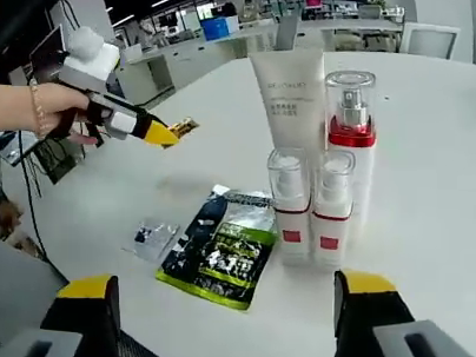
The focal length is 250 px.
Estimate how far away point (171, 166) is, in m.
0.450
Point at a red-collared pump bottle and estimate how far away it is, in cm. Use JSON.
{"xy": [288, 162], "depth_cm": 16.8}
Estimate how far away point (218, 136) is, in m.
0.504
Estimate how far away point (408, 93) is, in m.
0.471
